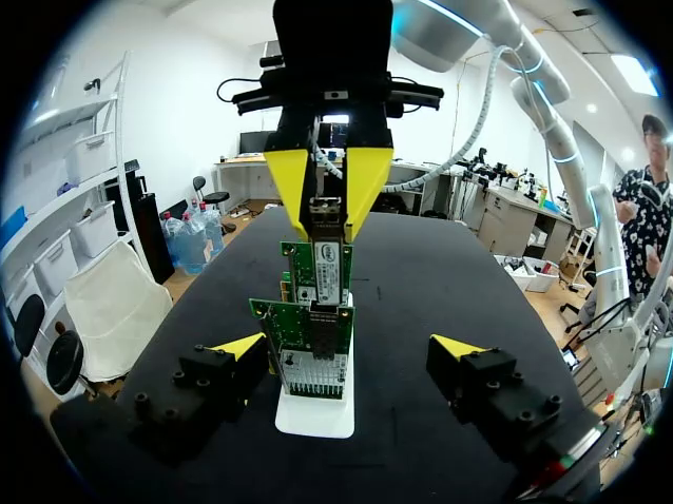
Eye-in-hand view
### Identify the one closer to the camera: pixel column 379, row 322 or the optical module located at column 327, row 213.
optical module located at column 327, row 213

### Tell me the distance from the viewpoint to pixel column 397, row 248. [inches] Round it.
20

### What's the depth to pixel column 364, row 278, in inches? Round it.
16

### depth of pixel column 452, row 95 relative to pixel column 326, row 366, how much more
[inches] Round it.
76

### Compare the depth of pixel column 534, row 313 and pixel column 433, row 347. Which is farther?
pixel column 534, row 313

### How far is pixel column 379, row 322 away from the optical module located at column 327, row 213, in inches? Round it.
10

